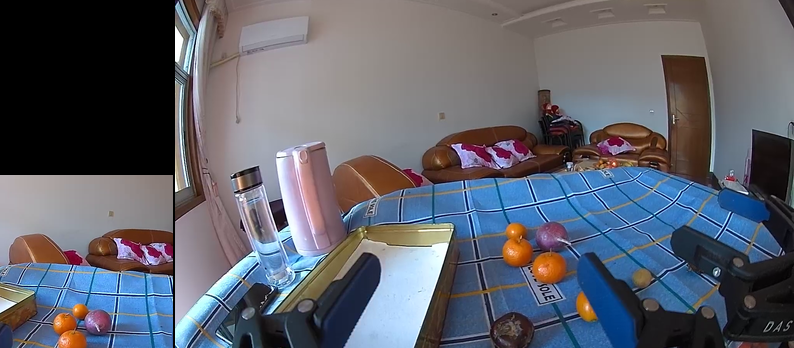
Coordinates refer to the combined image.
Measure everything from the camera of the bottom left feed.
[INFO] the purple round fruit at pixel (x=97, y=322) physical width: 0.053 metres
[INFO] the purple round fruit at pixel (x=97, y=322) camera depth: 0.344 metres
